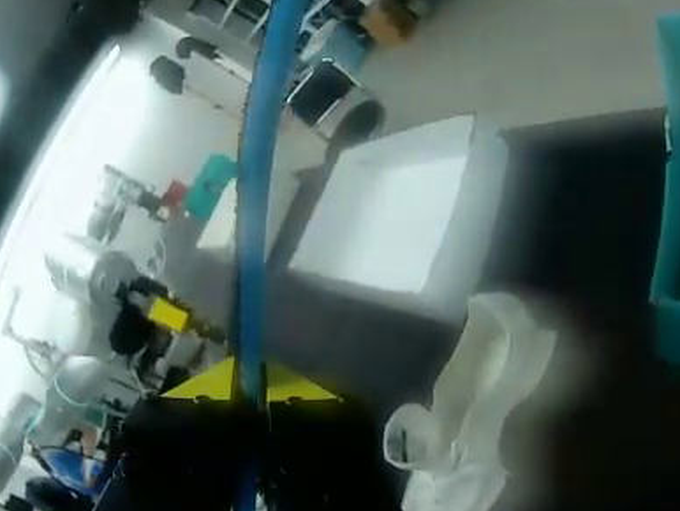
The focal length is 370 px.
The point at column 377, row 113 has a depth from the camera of 1.47 meters.
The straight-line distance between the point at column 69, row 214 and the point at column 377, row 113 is 3.85 meters.
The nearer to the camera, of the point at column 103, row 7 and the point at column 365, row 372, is the point at column 365, row 372.
